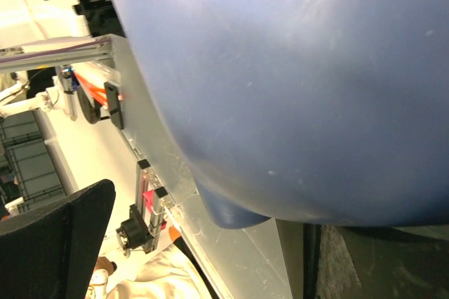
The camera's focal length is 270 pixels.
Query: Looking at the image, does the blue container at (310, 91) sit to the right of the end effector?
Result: yes
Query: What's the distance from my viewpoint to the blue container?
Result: 2.1 inches or so.
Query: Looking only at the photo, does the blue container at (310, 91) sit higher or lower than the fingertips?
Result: In the photo, the blue container at (310, 91) appears higher than the fingertips.
